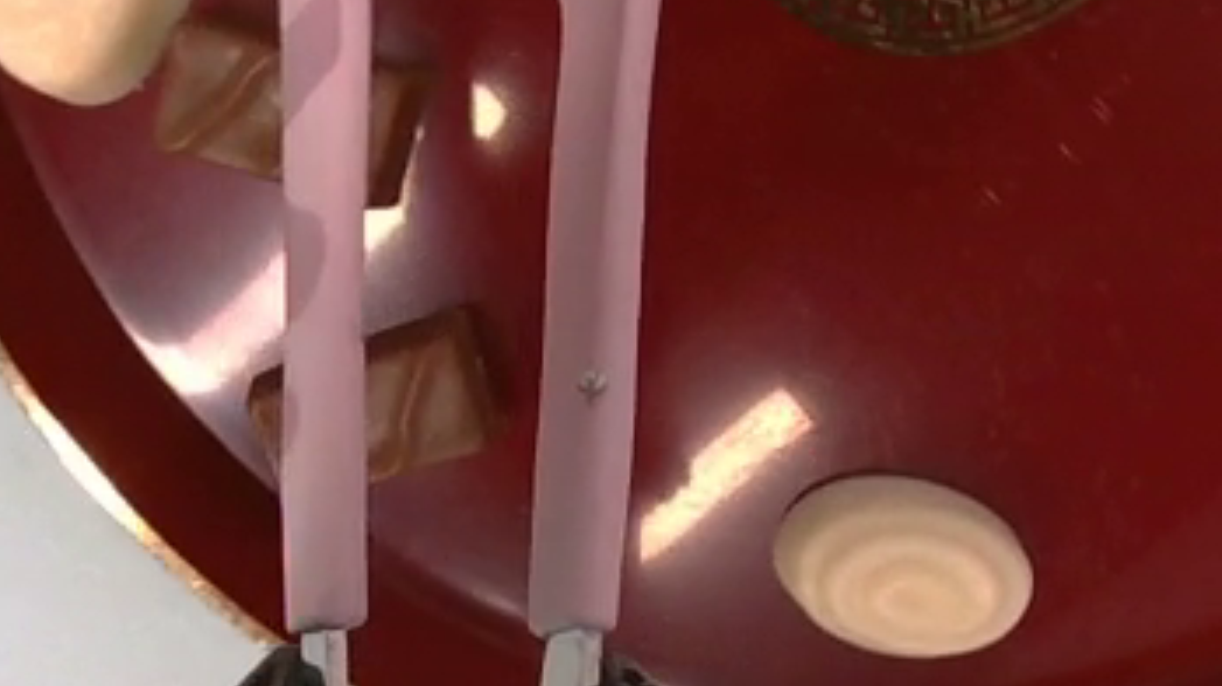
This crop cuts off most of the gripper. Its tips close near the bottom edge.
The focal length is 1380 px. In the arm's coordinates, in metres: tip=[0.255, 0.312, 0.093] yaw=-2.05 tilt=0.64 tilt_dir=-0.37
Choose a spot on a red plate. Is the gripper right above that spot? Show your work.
Red plate: pixel (1118, 197)
Going straight down, the gripper lands at: (489, 505)
Gap right in the image ≈ 0.091 m
Gap up in the image ≈ 0.047 m
Image right, in the arm's axes = (cos(yaw), sin(yaw)) = (cos(-2.05), sin(-2.05)) = (-0.461, -0.887)
Image up, in the arm's axes = (-sin(yaw), cos(yaw)) = (0.887, -0.461)
Move = gap right · image right + gap up · image up = 0.091 · (-0.461, -0.887) + 0.047 · (0.887, -0.461) = (0.000, -0.102) m
Goal = tip + move = (0.255, 0.312) + (0.000, -0.102) = (0.255, 0.210) m
Length of the move = √(0.000² + (-0.102)²) = 0.102 m
Lined up (within 0.02 m)? 0.102 ≥ 0.02, so no
